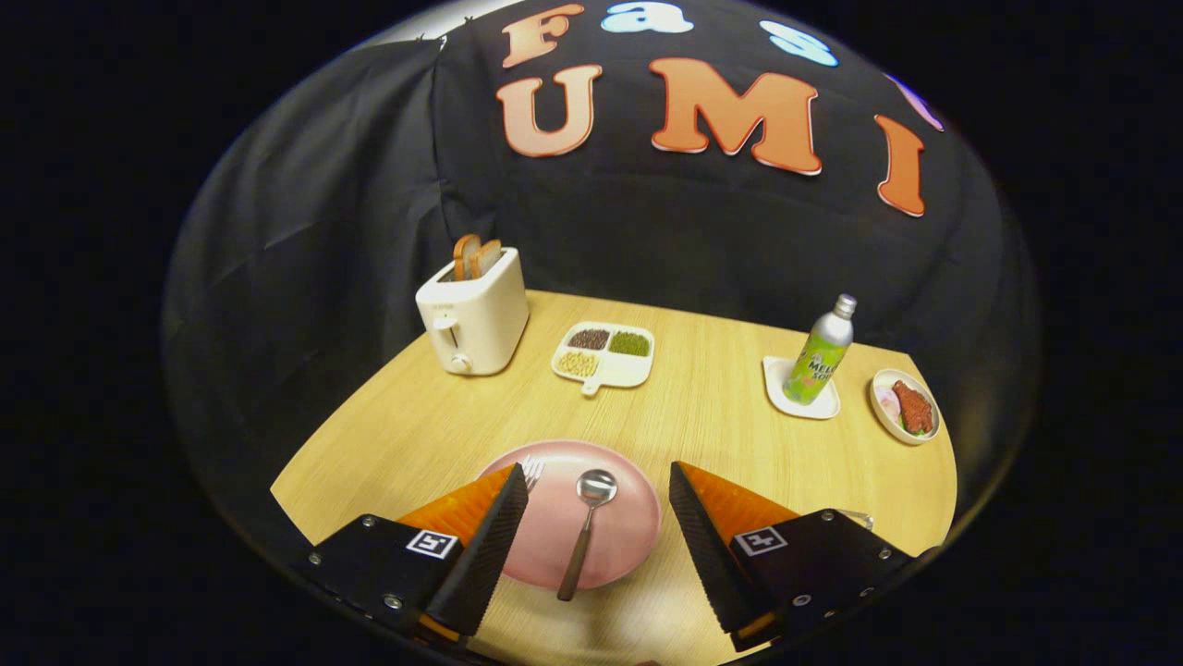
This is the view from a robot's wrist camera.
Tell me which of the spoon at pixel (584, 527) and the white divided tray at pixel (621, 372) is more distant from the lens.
white divided tray

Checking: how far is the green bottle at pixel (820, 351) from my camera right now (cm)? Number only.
34.2

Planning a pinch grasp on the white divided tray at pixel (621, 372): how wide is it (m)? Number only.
0.166

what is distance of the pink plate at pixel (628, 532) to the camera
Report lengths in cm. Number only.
25.0

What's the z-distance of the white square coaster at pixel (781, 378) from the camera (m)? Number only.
0.454

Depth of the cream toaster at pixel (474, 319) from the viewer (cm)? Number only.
39.3

